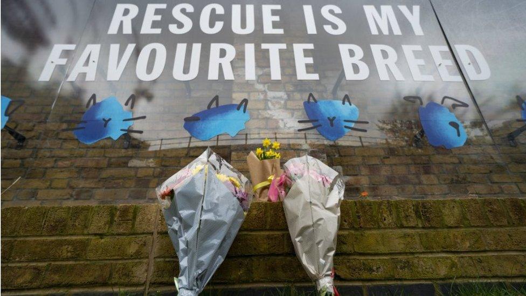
The depth of the bouquet of flowers seen at x=203, y=217 is 0.96 m.
The brown brick seen at x=48, y=249 has a depth from the camera of 1.09 m.
The range from the camera to the brown paper wrapped bouquet seen at x=264, y=167 is 1.34 m.
From the lens, point x=83, y=105 is about 1.65 m away.
The distance from the bouquet of flowers seen at x=203, y=217 to the brown paper wrapped bouquet seen at x=264, y=167 is 0.43 m.
The vector from the brown brick seen at x=48, y=249 to point x=373, y=151 has a length of 1.34 m.
